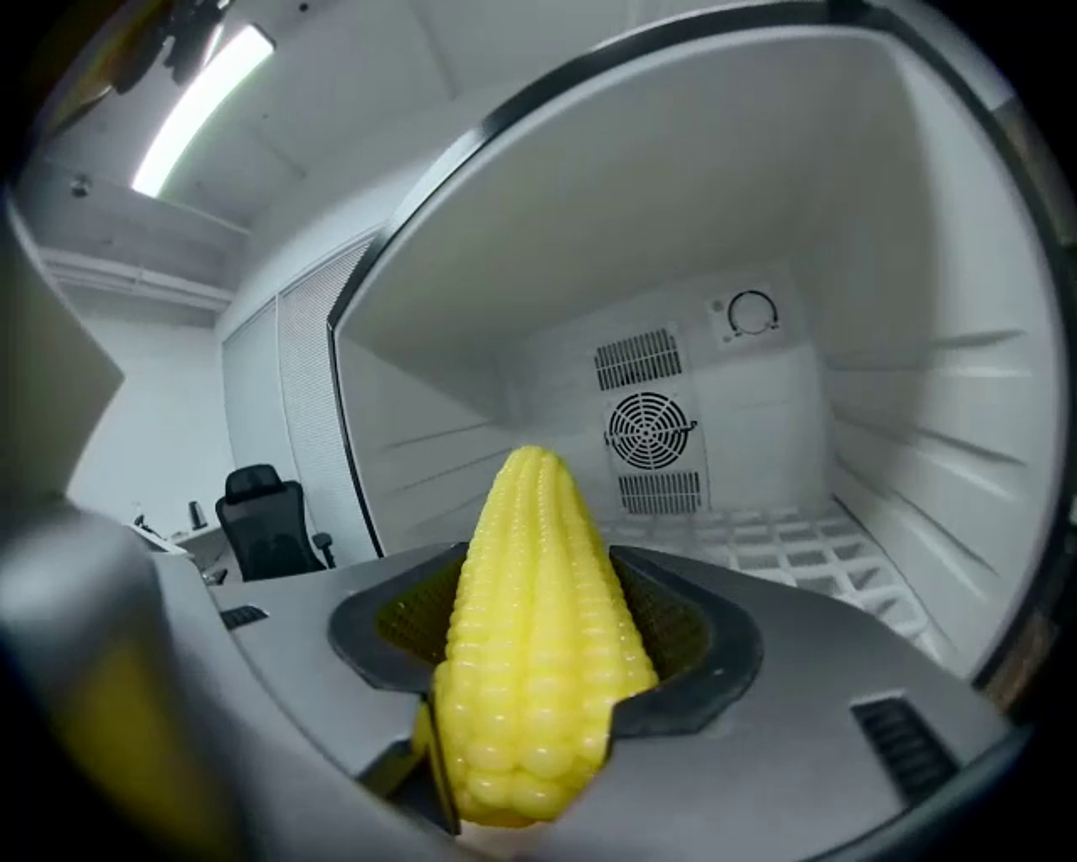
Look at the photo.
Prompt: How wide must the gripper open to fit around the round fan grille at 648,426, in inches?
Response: It's about 3.0 in across.

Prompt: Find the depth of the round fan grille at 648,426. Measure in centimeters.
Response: 23.7 cm.

